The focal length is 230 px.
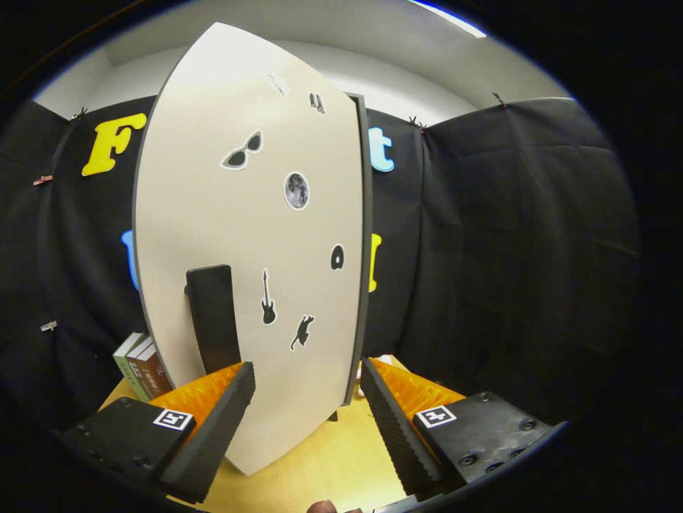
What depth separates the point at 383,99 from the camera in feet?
3.830

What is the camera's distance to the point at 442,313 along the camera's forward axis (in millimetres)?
1156

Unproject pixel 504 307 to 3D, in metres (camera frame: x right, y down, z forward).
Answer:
(0.711, 0.232, 0.796)

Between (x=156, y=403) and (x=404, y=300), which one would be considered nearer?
(x=156, y=403)

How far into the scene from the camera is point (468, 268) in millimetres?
1024

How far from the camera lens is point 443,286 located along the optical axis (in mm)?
1172

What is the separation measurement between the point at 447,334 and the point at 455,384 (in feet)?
1.102

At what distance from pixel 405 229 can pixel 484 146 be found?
690 millimetres

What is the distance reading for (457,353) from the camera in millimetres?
1018

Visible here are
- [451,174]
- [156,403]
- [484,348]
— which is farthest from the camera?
[451,174]

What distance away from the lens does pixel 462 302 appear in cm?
104.2

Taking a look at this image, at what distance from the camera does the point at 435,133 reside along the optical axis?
45.15 inches

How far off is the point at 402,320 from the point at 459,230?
681mm

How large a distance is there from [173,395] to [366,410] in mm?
700

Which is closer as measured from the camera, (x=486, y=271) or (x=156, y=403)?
(x=156, y=403)

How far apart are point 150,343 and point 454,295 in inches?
50.81

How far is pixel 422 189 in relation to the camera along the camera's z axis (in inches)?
50.83

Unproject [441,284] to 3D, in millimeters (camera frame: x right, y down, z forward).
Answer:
(550, 167, 1185)

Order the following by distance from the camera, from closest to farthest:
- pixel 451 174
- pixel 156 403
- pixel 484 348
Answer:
1. pixel 156 403
2. pixel 484 348
3. pixel 451 174

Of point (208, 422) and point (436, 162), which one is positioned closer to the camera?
point (208, 422)

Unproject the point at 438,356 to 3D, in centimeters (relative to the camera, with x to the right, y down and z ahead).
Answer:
(57.5, 63.3, 113.4)

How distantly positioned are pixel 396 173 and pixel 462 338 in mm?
1053

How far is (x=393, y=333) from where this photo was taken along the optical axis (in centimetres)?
131.9
